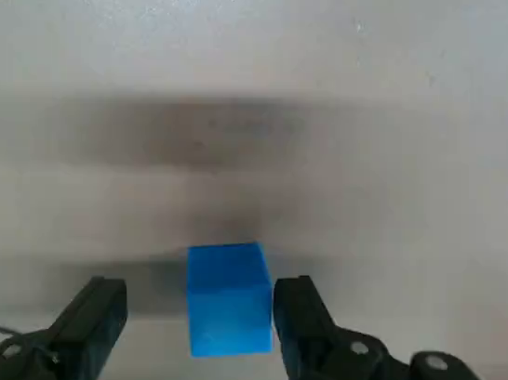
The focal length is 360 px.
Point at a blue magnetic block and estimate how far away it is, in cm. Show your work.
Location: (228, 299)
Edges: (226, 244), (233, 355)
Size in pixels = √((233 − 226)² + (355 − 244)²) = 111 px
Real size ≈ 4.8 cm
Depth = focal length × real size / size in pixels = 360 × 4.8 / 111 = 15.6 cm
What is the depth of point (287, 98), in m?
0.15
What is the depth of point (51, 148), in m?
0.15
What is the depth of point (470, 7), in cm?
14.7
